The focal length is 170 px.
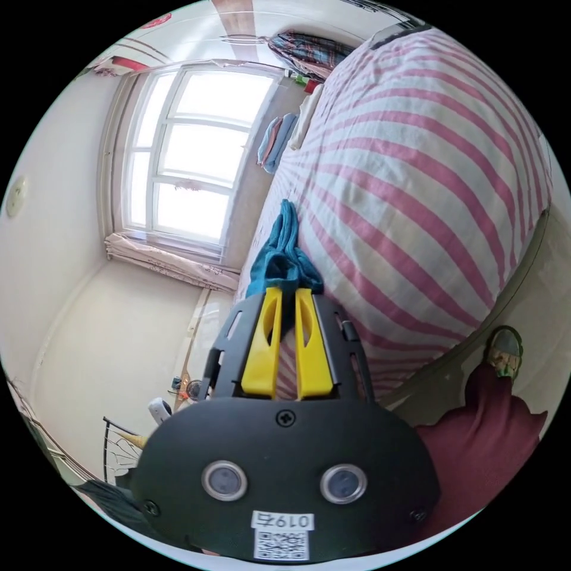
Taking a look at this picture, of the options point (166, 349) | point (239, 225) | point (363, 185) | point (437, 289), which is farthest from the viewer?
point (239, 225)

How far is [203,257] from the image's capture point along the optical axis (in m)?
2.81

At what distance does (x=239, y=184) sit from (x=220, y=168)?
54.0cm

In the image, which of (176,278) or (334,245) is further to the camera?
(176,278)

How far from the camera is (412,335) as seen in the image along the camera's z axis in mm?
167

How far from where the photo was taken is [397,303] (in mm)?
142

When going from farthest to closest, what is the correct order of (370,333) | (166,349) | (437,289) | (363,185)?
1. (166,349)
2. (370,333)
3. (363,185)
4. (437,289)

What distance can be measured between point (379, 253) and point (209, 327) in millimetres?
2670

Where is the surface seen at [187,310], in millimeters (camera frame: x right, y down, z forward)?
(-1717, 340, 2538)

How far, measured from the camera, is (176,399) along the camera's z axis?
4.871 ft

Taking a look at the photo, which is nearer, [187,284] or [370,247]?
[370,247]

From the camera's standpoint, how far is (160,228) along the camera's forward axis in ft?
8.64

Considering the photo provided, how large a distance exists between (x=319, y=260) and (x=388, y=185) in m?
0.12

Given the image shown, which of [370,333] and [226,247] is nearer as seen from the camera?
[370,333]

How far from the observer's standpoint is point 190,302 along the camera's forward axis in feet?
8.74

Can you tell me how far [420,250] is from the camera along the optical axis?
0.11 m

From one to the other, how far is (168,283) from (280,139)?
305.5cm

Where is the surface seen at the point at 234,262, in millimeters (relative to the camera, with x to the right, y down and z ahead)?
(-950, -506, 2882)

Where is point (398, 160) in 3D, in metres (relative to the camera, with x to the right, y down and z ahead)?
(0.099, -0.115, 0.101)

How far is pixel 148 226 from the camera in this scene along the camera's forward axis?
248.3 cm

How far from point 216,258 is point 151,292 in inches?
56.92

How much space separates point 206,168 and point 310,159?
2.70 m

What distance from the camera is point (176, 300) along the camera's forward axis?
8.563 feet
